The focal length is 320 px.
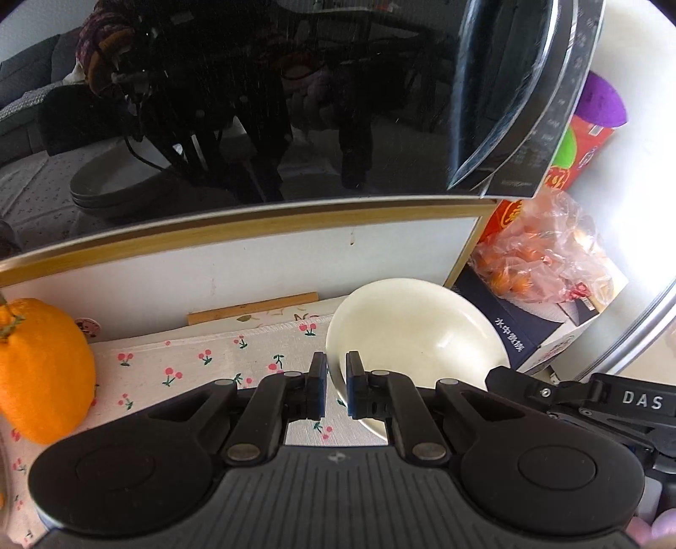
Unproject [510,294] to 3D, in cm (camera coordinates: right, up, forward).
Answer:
(27.9, -1.2, 44.5)

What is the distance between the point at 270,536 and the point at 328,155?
0.550ft

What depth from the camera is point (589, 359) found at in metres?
0.52

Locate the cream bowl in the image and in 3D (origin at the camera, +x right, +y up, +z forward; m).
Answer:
[418, 324], at (0.060, -0.027, 0.218)

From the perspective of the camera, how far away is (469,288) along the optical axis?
51.6 cm

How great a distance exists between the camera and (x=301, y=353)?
24.7 centimetres

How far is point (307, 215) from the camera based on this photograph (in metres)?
0.24

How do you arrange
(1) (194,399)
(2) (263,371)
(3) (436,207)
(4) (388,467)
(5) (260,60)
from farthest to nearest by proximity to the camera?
(3) (436,207) > (2) (263,371) > (5) (260,60) > (1) (194,399) > (4) (388,467)

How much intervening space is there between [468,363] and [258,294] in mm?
182

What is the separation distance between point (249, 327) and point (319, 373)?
5.99 inches

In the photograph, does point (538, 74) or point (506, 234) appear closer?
point (538, 74)

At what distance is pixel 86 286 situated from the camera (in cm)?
19.4

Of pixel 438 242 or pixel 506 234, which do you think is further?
pixel 506 234

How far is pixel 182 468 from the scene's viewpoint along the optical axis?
0.05 metres

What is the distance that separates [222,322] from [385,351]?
0.14 metres

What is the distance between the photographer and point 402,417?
74 mm

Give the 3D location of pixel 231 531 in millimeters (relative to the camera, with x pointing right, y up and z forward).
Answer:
(-16, -38, 36)

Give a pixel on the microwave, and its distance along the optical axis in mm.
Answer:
(269,104), 131 mm

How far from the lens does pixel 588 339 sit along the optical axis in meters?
0.52
